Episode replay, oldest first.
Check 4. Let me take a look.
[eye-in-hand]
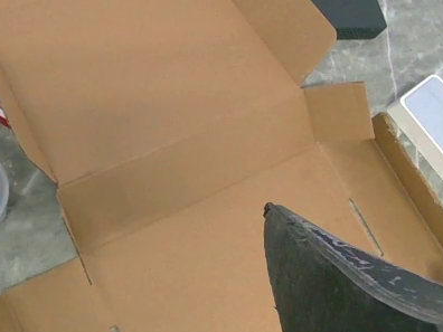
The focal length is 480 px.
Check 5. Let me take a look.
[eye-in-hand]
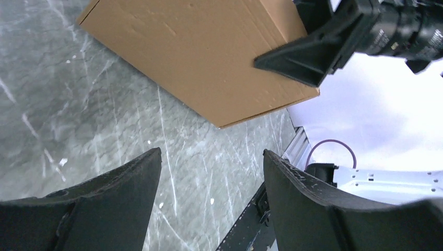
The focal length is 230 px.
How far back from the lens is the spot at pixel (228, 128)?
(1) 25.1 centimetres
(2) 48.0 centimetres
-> (2)
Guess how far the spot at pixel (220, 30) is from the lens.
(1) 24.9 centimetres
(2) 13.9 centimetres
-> (1)
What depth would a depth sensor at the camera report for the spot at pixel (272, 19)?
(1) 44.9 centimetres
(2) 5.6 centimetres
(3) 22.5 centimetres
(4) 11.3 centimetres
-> (3)
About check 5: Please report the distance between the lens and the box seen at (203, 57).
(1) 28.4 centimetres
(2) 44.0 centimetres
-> (1)
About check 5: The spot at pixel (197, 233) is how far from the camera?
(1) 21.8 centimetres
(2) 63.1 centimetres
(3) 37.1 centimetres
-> (3)
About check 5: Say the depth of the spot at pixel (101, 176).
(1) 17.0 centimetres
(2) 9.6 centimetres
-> (2)
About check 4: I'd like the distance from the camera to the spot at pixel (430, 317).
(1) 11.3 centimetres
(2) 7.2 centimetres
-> (2)
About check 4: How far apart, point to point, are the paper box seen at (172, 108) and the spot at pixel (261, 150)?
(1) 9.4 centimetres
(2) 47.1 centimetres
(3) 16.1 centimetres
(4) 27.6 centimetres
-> (1)
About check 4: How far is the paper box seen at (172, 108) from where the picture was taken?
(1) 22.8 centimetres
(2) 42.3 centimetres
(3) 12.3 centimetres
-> (2)
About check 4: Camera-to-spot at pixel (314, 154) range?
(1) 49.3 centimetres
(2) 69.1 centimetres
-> (1)
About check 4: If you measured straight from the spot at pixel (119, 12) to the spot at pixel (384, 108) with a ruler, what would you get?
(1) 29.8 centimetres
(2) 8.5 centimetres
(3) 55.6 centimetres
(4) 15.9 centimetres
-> (1)
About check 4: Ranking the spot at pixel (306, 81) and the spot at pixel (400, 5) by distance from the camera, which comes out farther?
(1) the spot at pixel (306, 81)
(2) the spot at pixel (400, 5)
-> (2)
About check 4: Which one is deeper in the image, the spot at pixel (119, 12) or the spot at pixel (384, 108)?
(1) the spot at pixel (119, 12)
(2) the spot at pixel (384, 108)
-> (2)
